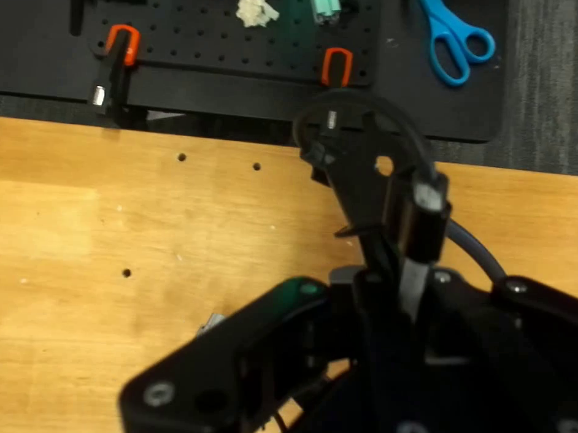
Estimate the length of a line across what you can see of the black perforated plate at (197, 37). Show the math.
Actual size ≈ 31.3 cm
Opposite edges: (88, 42), (376, 42)
Apparent size = 376 − 88 = 288 px
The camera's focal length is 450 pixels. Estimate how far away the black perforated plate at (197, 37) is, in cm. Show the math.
Depth = focal length × actual size / apparent size = 450 × 31.3 / 288 = 48.9 cm
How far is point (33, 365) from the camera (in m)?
0.460
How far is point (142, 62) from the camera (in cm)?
48.7
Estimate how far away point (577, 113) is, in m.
1.378
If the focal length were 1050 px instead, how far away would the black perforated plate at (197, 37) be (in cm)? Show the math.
Depth = focal length × actual size / apparent size = 1050 × 31.3 / 288 = 114.1 cm
